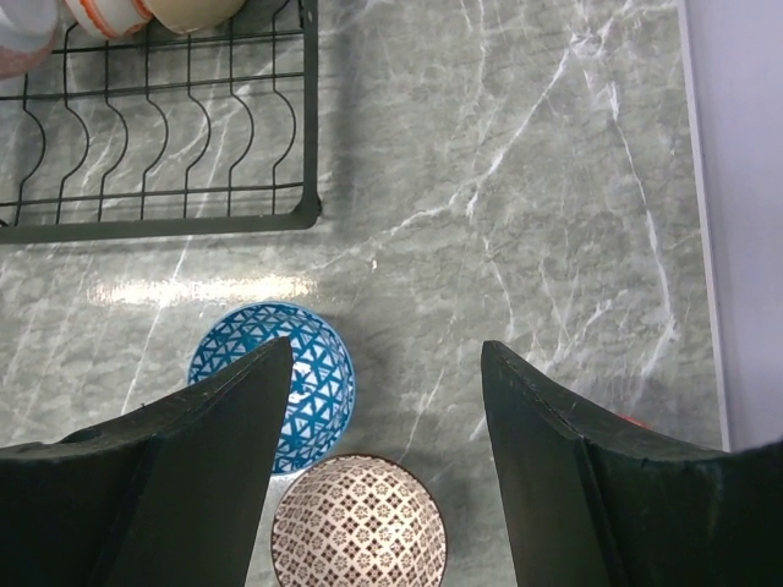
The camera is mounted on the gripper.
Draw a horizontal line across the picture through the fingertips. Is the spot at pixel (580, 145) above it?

Yes.

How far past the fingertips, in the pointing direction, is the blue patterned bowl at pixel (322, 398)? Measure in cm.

9 cm.

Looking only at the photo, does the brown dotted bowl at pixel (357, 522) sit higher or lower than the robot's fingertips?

Lower.

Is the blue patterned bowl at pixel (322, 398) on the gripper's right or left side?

Left.

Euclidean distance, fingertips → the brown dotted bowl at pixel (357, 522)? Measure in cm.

26 cm.

